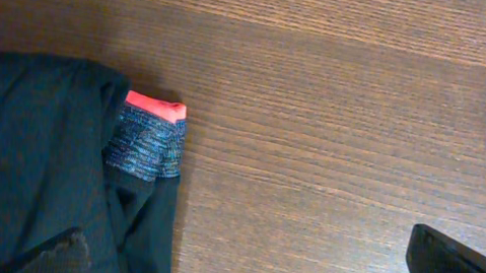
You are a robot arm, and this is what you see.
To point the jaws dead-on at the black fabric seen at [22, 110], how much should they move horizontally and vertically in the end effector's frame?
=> Left: 5.0 inches / up: 0.0 inches.
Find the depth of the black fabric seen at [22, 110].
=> About 7.1 inches.
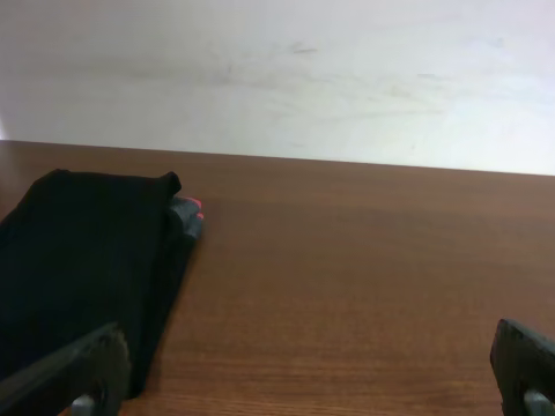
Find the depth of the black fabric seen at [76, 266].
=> About 12.3 inches.
